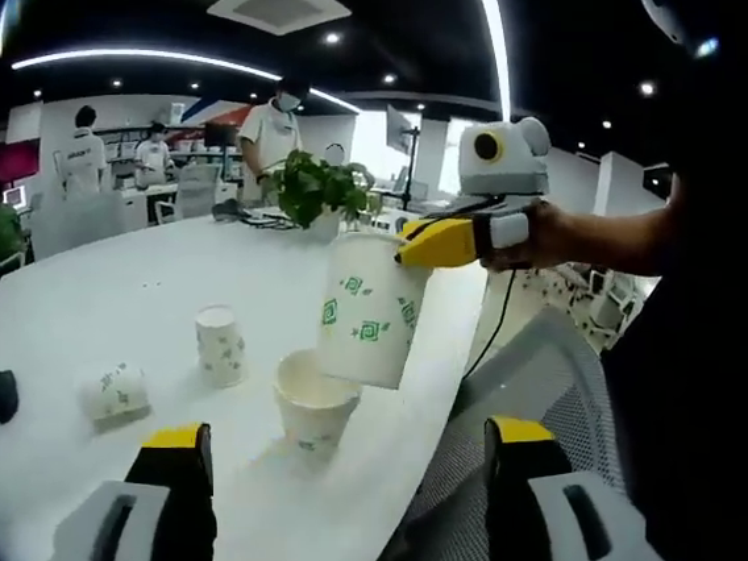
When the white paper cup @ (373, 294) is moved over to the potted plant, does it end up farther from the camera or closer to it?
Farther
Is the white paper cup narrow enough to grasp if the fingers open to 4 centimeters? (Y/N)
N
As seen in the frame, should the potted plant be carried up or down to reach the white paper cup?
Down
